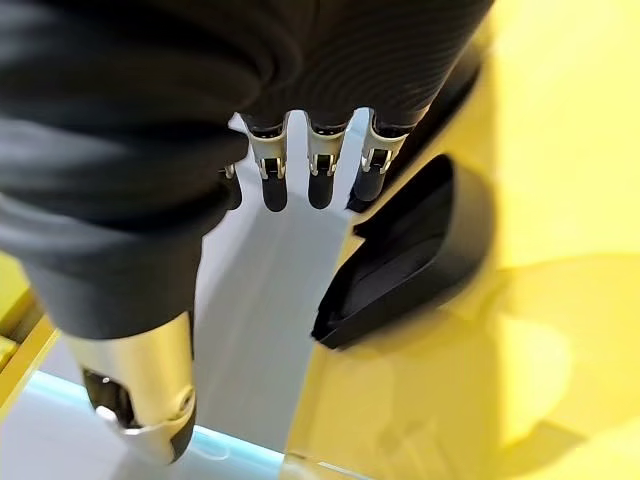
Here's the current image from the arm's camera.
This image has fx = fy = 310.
Operator: Which has the larger depth value, point (191, 289) or point (579, 259)?
A: point (191, 289) B: point (579, 259)
Robot: B
Operator: Work out how far point (616, 358) is from point (562, 358). Answer in m.
Robot: 0.016 m
Operator: Length of the straight line joining point (366, 89) and point (563, 275)?
A: 0.113 m B: 0.228 m
Robot: A
Operator: From where this photo was taken, how far away is point (366, 89)?
A: 0.077 m B: 0.044 m
Robot: A
